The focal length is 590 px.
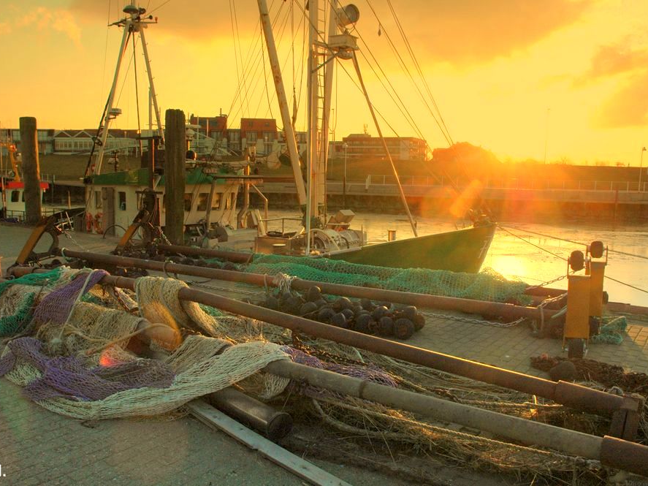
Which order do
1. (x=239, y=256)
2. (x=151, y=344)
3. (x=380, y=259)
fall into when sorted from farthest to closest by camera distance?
(x=380, y=259), (x=239, y=256), (x=151, y=344)

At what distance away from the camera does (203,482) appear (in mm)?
3642

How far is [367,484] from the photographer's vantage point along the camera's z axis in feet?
12.3

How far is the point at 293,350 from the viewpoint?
5108 millimetres

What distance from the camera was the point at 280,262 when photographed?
10693mm

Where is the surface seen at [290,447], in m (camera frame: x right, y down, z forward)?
(-0.24, 1.47, 4.20)

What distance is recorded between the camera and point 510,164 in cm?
8056

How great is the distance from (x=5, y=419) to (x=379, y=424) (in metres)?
2.91

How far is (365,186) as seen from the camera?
56354 mm

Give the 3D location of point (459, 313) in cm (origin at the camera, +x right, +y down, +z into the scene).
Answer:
(212, 111, 924)

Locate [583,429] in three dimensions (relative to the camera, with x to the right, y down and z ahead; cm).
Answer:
(190, 137, 435)

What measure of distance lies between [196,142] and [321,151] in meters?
18.3

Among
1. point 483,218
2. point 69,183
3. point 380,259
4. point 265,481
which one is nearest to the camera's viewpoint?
point 265,481

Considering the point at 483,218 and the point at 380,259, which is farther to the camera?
the point at 483,218

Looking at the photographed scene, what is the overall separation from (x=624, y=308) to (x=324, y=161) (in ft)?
27.8

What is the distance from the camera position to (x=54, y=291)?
675 centimetres

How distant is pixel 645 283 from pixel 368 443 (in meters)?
19.3

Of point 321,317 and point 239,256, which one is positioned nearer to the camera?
point 321,317

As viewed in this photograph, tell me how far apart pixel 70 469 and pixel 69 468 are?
2 cm

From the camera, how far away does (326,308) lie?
306 inches

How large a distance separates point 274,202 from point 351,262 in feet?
151

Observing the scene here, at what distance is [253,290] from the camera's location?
35.7 feet

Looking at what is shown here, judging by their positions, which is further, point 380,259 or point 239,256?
point 380,259
